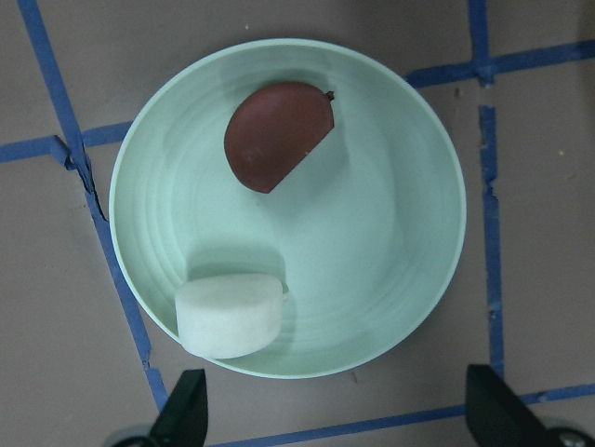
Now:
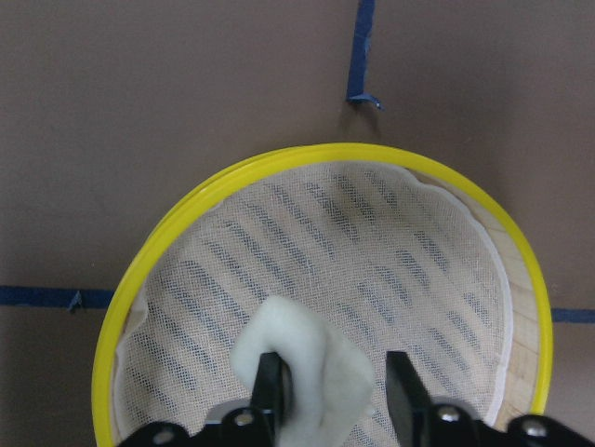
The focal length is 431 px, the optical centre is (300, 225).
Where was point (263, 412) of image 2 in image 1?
on the gripper
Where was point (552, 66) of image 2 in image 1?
out of view
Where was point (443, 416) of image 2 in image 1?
on the gripper
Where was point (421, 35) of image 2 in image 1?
out of view
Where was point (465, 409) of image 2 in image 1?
on the gripper
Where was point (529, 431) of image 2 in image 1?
on the gripper
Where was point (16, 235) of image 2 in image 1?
out of view
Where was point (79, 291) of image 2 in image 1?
out of view
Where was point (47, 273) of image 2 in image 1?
out of view
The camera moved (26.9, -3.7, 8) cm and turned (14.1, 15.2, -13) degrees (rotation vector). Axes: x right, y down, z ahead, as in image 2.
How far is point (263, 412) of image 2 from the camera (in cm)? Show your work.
In image 1: it moves with the camera, so can't triangulate
Depth ≈ 11.8 cm
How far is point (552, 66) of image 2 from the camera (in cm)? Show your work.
In image 1: out of view, so can't triangulate
Depth ≈ 27.5 cm
